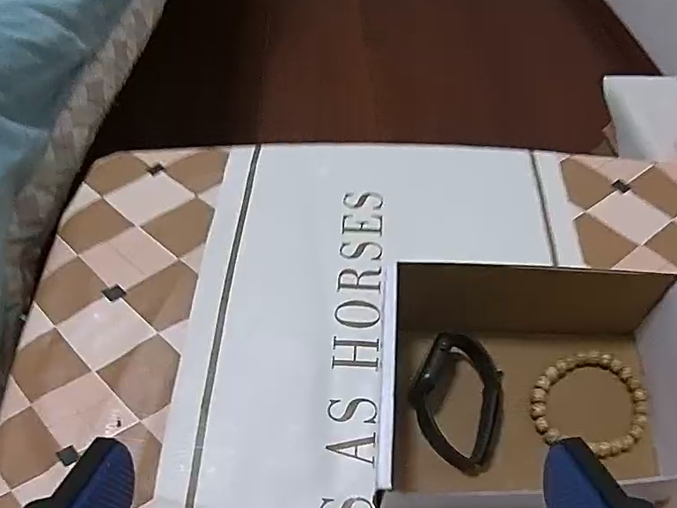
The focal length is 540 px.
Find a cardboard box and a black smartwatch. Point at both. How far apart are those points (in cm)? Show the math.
Cardboard box: pixel (533, 316), depth ≈ 31.4 cm
Black smartwatch: pixel (451, 344), depth ≈ 29.6 cm
Difference across the image ≈ 5.8 cm
Depth difference = 31.4 − 29.6 = 1.8 cm
Distance = √(difference across the image² + depth difference²) = √(5.8² + 1.8²) = 6.1 cm
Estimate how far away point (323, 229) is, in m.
0.38
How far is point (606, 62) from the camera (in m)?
1.26
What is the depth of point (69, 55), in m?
0.46
